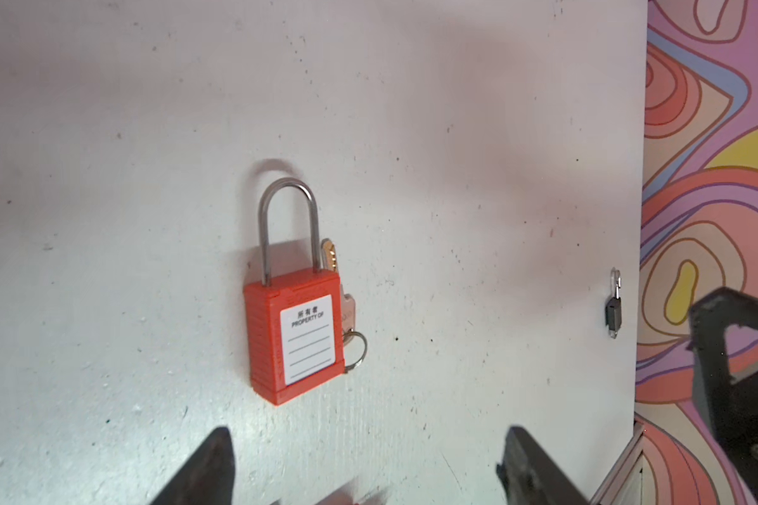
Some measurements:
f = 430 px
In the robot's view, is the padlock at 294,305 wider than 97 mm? nope
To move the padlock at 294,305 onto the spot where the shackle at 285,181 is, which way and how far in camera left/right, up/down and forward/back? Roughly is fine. 7 mm to the left, 49 mm up, 15 mm forward
